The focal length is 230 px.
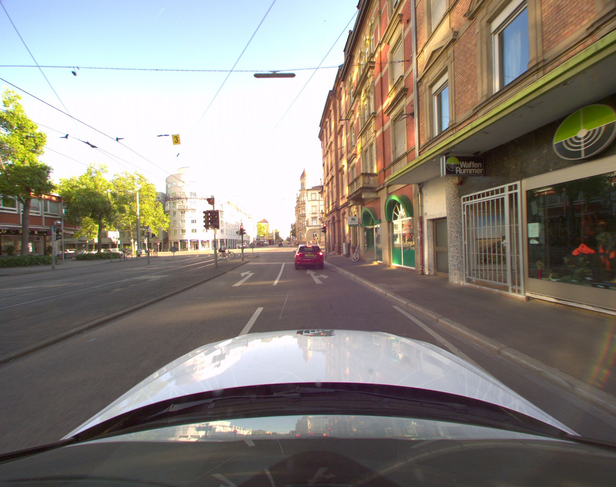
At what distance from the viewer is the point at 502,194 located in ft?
18.4

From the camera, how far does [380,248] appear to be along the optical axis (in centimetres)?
1369

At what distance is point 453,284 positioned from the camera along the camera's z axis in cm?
716

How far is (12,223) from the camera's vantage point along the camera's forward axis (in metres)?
23.6

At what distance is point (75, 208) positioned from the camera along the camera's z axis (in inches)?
1056

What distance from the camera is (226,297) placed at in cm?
658

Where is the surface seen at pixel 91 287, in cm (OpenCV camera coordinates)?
(-808, 164, 844)

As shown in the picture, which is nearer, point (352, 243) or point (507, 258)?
point (507, 258)

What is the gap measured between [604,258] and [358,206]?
12.8 m

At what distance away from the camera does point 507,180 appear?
5492 millimetres

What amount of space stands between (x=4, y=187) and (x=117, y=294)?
2400cm

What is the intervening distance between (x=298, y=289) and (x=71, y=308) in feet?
18.5

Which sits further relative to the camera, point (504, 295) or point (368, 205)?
point (368, 205)

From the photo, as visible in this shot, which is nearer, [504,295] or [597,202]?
[504,295]

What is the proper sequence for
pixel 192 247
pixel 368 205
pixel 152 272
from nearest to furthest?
1. pixel 152 272
2. pixel 368 205
3. pixel 192 247

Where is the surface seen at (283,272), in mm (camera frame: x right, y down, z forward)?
(-1487, 1560, 12002)

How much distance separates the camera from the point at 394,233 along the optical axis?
479 inches

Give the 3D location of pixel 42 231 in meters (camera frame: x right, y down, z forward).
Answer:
(-31.27, -1.22, 26.70)

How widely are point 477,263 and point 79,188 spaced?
1591 inches

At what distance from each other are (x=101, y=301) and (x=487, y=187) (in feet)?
34.5

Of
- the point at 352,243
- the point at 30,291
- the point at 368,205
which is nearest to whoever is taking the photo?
the point at 30,291

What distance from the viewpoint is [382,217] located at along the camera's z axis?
12875mm

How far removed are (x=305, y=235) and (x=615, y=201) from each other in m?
66.5
